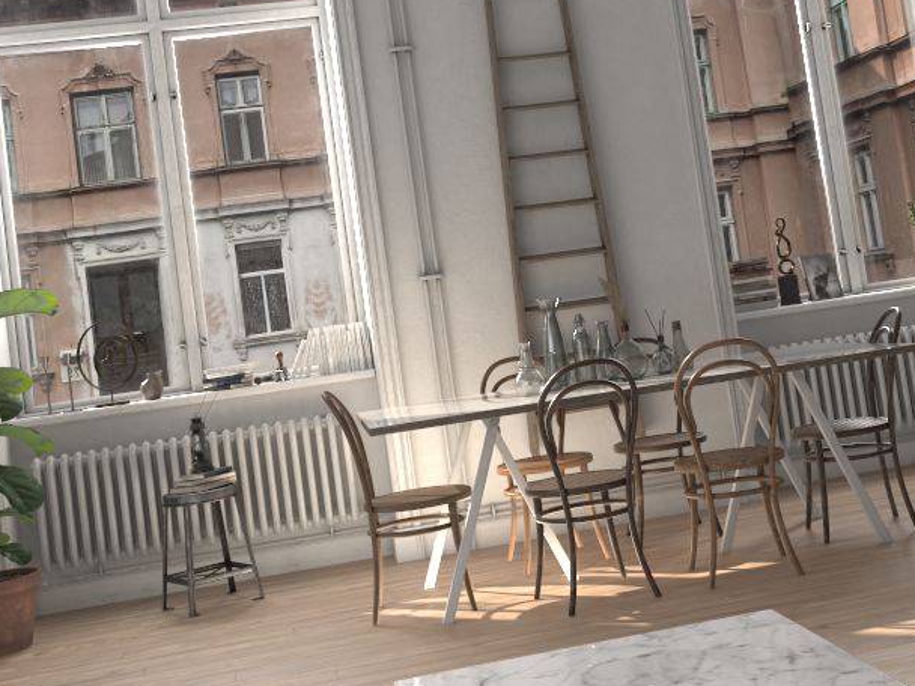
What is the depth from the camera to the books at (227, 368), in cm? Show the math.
Edge pixels: (204, 371), (255, 367)
True span across the view: about 26.1 cm
Span in pixels = sqrt((255 - 204)^2 + (371 - 367)^2) = 51 px
Focal length: about 1330 px
Depth = focal length * true span / span in pixels = 1330 * 26.1 / 51 = 680.6 cm
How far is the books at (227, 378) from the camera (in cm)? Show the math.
Edge pixels: (203, 379), (252, 377)
True span across the view: about 24.7 cm
Span in pixels = sqrt((252 - 203)^2 + (379 - 377)^2) = 49 px
Depth = focal length * true span / span in pixels = 1330 * 24.7 / 49 = 670.4 cm
